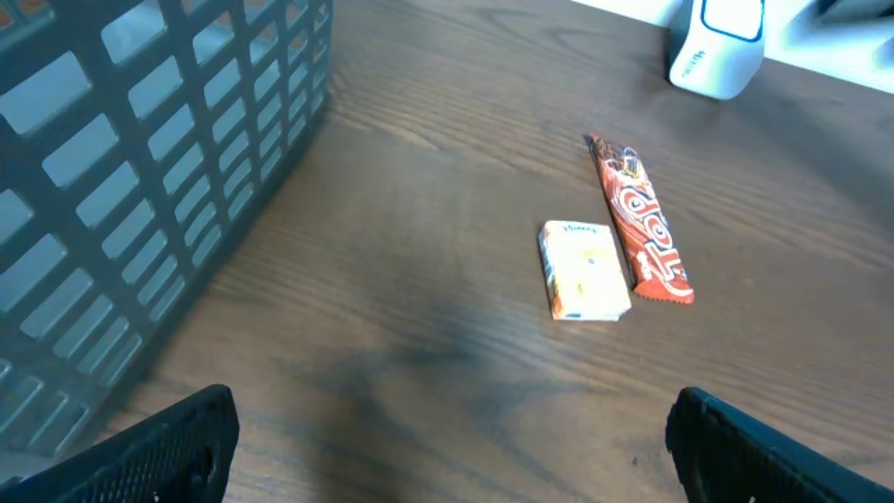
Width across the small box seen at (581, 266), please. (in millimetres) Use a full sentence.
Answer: The small box seen at (581, 266) is approximately 56 mm in width.
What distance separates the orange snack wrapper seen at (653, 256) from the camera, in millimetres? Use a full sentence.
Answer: Seen from the camera, the orange snack wrapper seen at (653, 256) lies at a depth of 358 mm.
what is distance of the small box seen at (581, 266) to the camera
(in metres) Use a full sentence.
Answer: From where the picture was taken, the small box seen at (581, 266) is about 0.326 m away.
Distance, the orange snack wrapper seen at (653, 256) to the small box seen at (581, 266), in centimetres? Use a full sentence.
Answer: The orange snack wrapper seen at (653, 256) and the small box seen at (581, 266) sit about 7.3 cm from each other.
